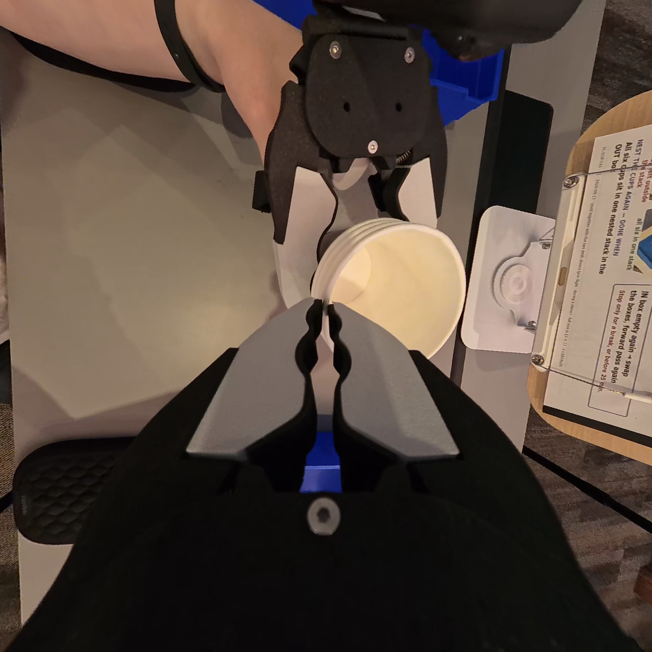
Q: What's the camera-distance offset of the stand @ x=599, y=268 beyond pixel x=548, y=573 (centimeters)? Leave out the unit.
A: 23.0
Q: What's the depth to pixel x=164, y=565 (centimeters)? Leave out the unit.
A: 4.3
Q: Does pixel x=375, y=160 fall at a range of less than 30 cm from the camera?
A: yes
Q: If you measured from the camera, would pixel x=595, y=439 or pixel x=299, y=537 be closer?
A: pixel x=299, y=537
